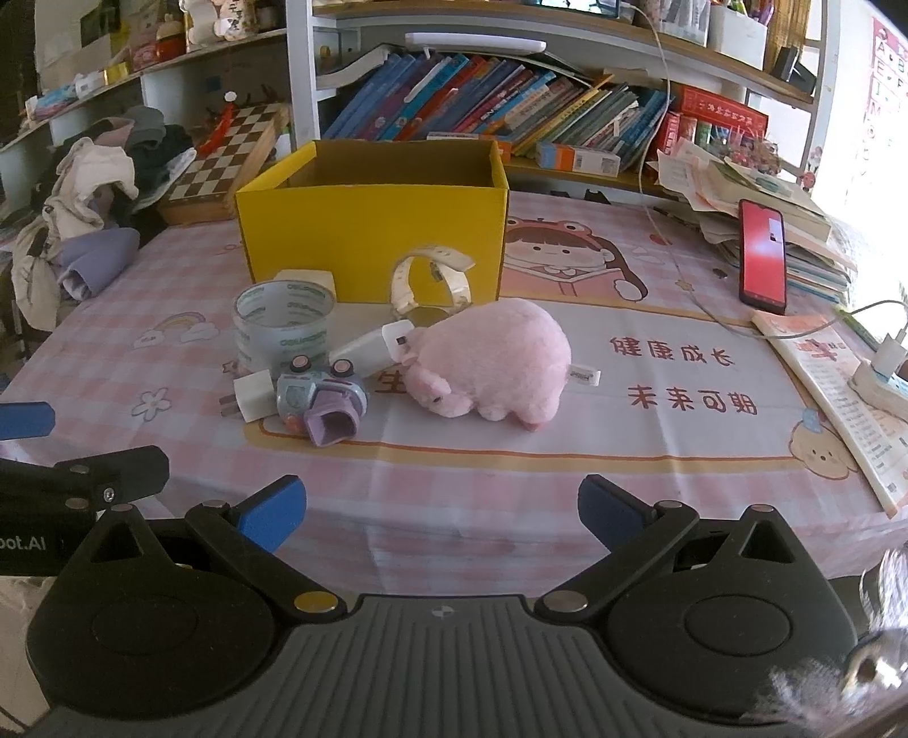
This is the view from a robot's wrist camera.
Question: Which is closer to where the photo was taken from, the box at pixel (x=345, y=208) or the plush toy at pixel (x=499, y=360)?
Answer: The plush toy.

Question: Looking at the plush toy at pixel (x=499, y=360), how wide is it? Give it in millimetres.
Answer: Approx. 72 millimetres.

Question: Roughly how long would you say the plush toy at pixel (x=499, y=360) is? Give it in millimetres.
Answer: Approx. 105 millimetres.

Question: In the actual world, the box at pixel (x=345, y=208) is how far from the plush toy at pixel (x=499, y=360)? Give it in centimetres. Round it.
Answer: Approx. 19 centimetres.

